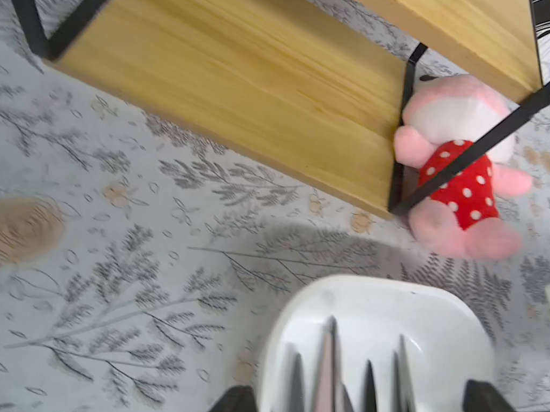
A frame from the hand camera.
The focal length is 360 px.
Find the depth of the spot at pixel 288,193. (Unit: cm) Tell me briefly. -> Roughly 31.5 centimetres.
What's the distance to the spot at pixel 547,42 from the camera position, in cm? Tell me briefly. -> Close to 44.1 centimetres.
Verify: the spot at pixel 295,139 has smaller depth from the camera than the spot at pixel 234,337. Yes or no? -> No
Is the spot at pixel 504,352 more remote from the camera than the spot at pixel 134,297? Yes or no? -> Yes
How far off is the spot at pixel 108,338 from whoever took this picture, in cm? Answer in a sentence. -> Its depth is about 24.6 centimetres.
